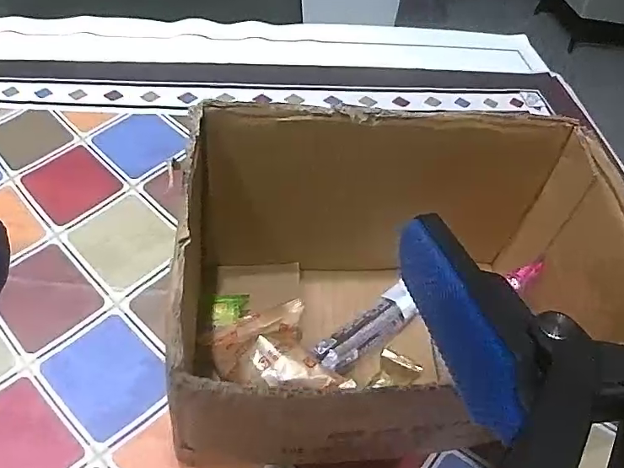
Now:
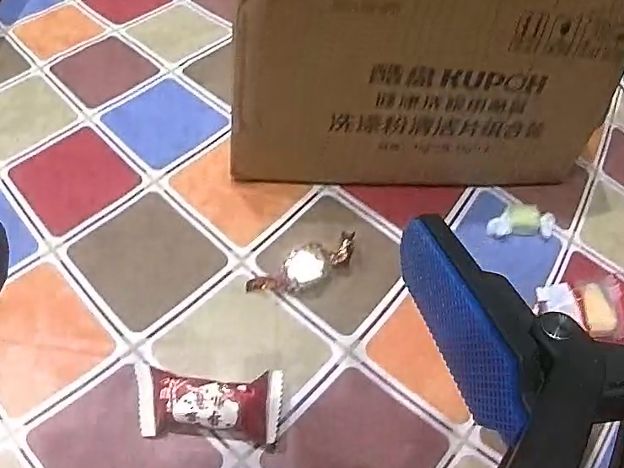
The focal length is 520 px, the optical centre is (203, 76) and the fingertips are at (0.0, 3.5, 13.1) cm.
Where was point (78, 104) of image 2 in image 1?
[16, 345]
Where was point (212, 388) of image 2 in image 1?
out of view
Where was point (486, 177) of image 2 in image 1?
[453, 448]
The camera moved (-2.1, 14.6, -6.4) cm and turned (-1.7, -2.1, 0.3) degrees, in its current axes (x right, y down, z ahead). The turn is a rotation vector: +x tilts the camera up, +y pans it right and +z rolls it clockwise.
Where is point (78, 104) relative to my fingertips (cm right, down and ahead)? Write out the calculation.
In image 1: (16, 345)
Lens distortion: too large to triangulate
Depth by eye ≈ 36.1 cm
Right of the camera ≈ -8.9 cm
Down from the camera ≈ 2.0 cm
Offset = (right, down, depth) - fingertips = (-8.9, 2.0, 36.1) - (0.0, 3.5, 13.1) = (-8.9, -1.5, 23.0) cm
If I closed now, would that point be between the fingertips? no
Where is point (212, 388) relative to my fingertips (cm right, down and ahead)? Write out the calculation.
In image 1: out of view, so can't triangulate
Depth by eye ≈ 18.9 cm
Right of the camera ≈ 0.3 cm
Down from the camera ≈ 13.0 cm
Offset = (right, down, depth) - fingertips = (0.3, 13.0, 18.9) - (0.0, 3.5, 13.1) = (0.3, 9.5, 5.8) cm
If I closed now, would that point be between the fingertips? no
